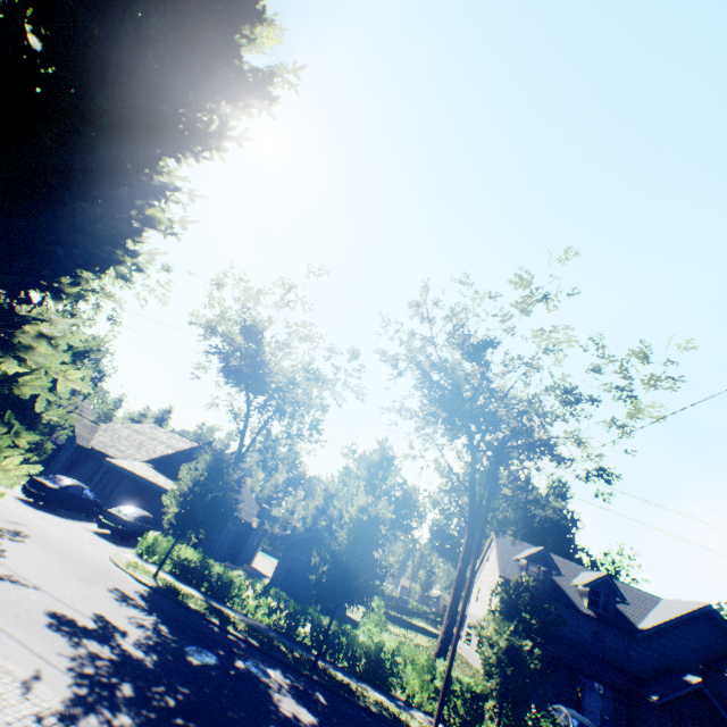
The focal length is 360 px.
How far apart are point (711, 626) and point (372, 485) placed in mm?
42136

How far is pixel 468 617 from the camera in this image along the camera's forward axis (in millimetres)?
36812

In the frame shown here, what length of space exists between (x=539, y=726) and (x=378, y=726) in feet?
25.7

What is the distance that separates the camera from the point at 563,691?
26.8 meters

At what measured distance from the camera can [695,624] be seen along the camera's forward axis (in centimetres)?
2852

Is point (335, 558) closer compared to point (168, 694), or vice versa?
point (168, 694)

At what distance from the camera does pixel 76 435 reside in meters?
31.2

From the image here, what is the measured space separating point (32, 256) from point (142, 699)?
9.07 meters

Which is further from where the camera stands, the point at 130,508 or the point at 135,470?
the point at 135,470

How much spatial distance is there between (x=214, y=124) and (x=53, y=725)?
11.2 meters

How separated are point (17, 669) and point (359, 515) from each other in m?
11.1

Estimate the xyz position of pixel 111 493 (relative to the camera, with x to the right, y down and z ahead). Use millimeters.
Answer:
(-21036, 10874, 30391)

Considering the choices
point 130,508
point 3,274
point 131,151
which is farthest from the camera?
point 130,508

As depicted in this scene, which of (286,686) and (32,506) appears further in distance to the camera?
(32,506)

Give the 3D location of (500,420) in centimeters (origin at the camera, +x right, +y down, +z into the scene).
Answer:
(771, 323, 2048)

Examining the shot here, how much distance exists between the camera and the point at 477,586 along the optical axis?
37312mm

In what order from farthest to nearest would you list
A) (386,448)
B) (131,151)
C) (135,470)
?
(386,448), (135,470), (131,151)

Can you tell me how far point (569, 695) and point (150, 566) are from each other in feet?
101

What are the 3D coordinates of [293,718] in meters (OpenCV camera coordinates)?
(-1.92, 9.78, 10.02)

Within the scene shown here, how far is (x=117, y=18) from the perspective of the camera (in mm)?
5441

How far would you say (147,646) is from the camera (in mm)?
10086

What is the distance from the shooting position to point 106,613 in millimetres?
10883

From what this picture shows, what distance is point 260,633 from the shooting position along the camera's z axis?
50.5 ft
